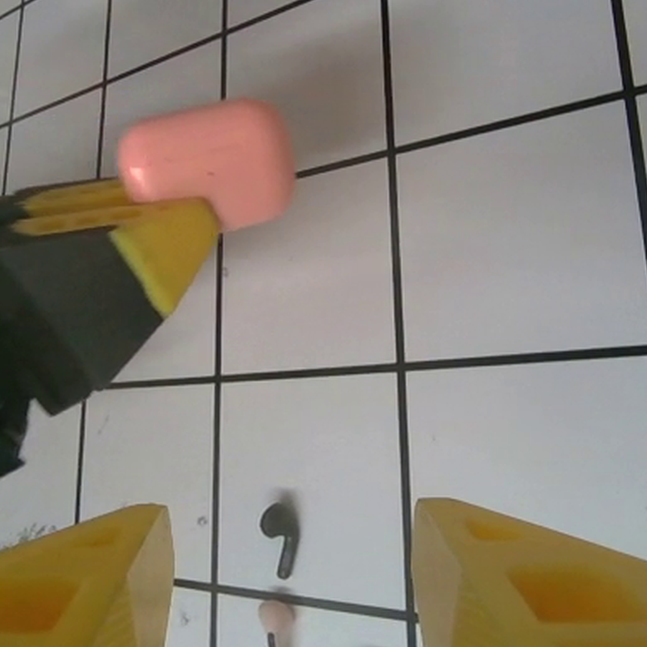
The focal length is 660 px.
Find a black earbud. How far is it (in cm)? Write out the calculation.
Position in the image: (278, 528)
Edges: (271, 506), (293, 563)
Apparent size = sqrt((293 - 271)**2 + (563 - 506)**2) = 61 px
Actual size ~ 2.7 cm
Distance from the camera = focal length * actual size / apparent size = 660 * 2.7 / 61 = 29.2 cm
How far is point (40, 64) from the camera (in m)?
0.480
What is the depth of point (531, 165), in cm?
26.9
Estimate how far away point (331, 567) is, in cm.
28.3
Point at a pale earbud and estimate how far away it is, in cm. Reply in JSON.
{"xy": [273, 639], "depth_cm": 28.4}
